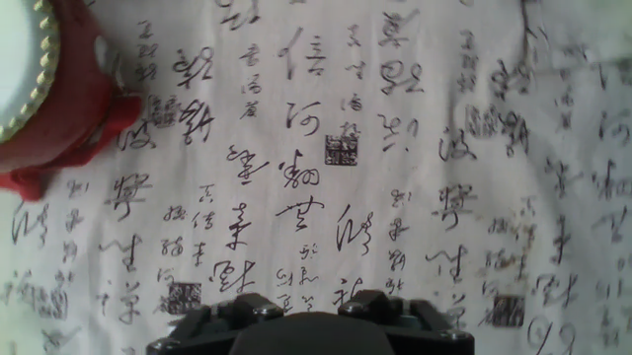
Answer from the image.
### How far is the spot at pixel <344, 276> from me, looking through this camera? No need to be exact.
Approx. 42 cm.

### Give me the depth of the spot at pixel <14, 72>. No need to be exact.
Approx. 30 cm.

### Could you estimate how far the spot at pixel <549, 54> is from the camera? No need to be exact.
Approx. 43 cm.

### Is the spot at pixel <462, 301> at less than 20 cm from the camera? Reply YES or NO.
NO.

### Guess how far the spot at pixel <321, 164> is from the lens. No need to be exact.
Approx. 42 cm.

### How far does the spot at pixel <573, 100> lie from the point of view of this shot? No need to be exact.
Approx. 43 cm.

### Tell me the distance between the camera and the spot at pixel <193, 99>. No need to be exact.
Approx. 42 cm.

